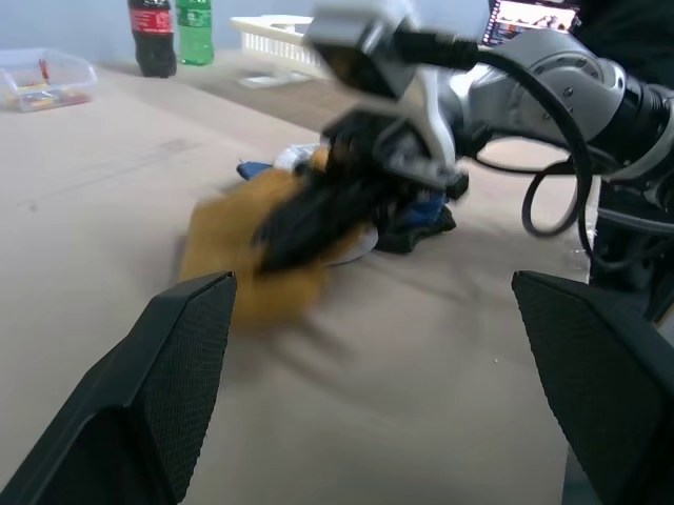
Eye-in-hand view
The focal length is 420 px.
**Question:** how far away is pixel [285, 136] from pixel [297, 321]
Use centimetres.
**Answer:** 30.9 centimetres

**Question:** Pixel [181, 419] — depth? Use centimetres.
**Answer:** 6.9 centimetres

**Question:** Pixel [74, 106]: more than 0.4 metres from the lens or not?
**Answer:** Yes

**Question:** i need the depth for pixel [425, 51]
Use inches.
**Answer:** 6.8 inches

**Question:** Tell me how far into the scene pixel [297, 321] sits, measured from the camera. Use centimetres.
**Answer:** 23.3 centimetres

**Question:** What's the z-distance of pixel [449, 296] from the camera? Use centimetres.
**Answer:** 26.9 centimetres

